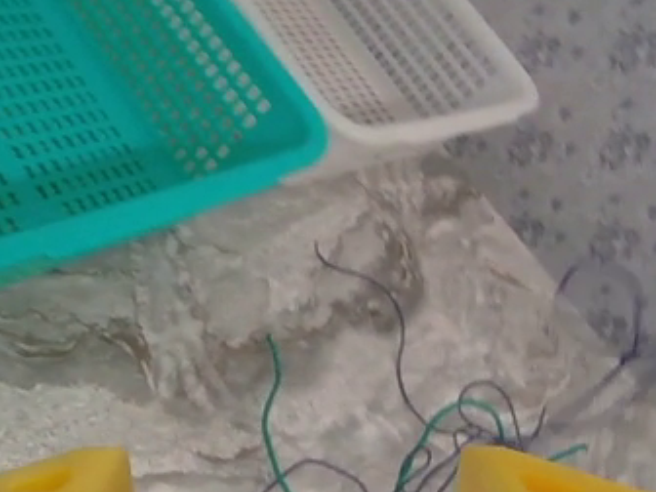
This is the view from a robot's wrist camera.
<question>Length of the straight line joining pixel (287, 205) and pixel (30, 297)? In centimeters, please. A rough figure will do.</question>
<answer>21 centimeters</answer>
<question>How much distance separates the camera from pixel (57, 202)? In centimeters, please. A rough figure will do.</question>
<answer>44 centimeters</answer>
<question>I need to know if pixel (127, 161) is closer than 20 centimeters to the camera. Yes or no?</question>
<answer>no</answer>
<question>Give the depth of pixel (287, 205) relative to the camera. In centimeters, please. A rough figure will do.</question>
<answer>55 centimeters</answer>
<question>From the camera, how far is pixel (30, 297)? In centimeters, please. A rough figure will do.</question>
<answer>40 centimeters</answer>
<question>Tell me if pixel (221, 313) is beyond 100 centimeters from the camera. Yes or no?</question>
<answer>no</answer>
